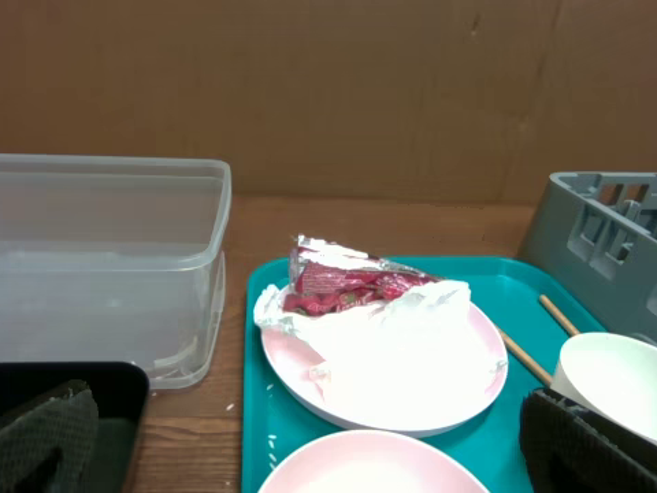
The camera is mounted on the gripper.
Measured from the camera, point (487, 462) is 0.28 m away.
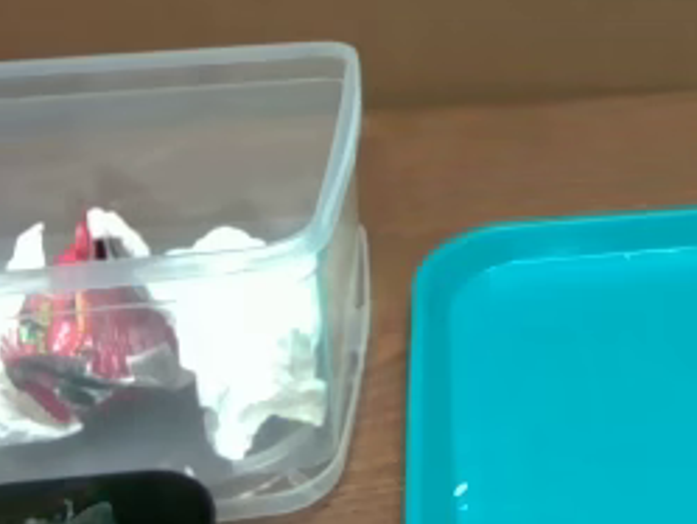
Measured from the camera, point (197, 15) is 0.61 m away.
